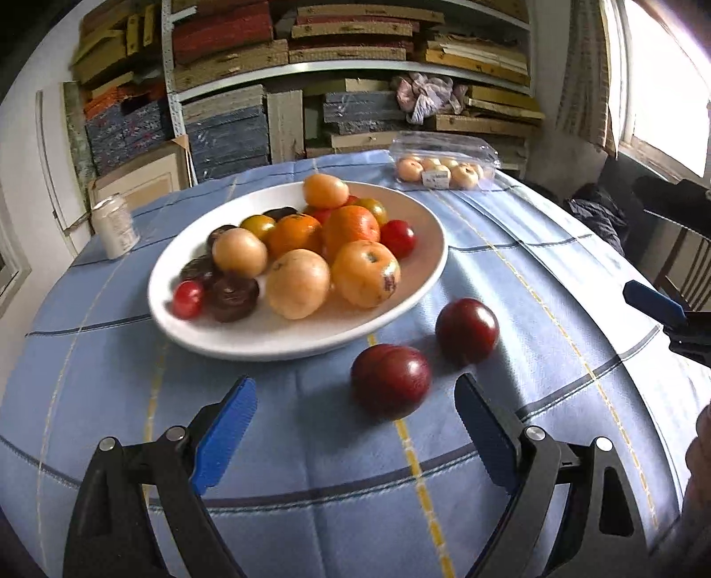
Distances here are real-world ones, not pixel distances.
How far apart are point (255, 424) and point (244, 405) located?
49mm

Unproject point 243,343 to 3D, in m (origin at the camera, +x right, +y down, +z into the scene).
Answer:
(-0.073, 0.026, 0.164)

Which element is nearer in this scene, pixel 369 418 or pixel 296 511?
pixel 296 511

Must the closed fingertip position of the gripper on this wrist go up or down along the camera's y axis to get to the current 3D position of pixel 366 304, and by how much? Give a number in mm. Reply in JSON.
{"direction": "up", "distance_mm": 33}

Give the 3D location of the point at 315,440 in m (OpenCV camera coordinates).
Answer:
(-0.022, 0.073, 0.130)

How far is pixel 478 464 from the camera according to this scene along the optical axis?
0.379ft

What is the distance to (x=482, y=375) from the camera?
15.3cm

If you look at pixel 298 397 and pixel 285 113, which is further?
pixel 285 113

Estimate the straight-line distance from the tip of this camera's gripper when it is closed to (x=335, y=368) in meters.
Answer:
0.035

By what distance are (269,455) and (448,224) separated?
28.4 cm

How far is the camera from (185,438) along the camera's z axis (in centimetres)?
6.5

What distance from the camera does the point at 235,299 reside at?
173 millimetres

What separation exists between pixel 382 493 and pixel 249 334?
127mm

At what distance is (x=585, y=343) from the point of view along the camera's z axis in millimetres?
162

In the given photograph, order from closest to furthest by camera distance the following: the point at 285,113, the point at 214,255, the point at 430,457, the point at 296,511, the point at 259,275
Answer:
the point at 296,511
the point at 430,457
the point at 214,255
the point at 259,275
the point at 285,113

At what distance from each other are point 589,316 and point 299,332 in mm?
246

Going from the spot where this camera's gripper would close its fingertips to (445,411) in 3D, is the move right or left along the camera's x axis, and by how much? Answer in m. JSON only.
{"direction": "right", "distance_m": 0.050}

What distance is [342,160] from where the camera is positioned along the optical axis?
492 millimetres

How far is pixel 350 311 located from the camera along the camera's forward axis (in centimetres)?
18.4

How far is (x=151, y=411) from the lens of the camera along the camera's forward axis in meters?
0.135

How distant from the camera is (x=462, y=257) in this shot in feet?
0.797

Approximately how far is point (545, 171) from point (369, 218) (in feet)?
5.361

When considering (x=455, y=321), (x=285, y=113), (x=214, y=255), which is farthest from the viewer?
(x=285, y=113)

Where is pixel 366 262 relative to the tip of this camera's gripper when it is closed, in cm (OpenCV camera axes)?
(0.6, -6.0, 3.8)

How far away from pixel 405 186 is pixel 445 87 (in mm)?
1112

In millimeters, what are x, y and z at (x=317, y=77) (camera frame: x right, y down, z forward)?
(-188, -1072, 967)

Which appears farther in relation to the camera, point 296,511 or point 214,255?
point 214,255
